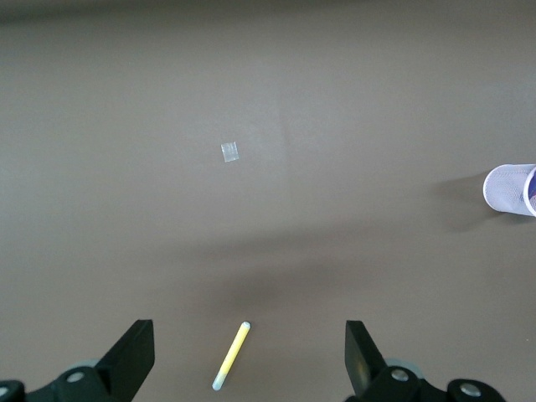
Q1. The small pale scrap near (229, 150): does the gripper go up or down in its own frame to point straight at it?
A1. up

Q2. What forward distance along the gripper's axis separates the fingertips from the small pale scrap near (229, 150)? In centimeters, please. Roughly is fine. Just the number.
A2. 39

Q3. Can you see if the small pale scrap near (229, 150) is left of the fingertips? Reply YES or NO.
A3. YES.

